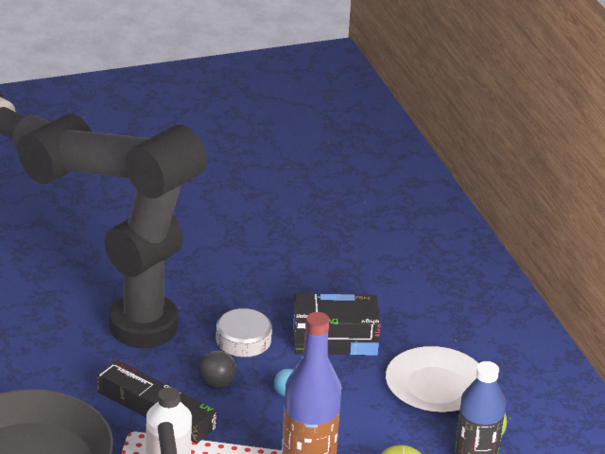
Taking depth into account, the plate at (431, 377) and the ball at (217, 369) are 0.33 m apart.
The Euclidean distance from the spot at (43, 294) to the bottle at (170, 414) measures 0.48 m.
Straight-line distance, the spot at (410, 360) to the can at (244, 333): 0.26 m.
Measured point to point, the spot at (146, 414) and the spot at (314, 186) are 0.68 m apart.
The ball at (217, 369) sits 2.86 m from the camera.
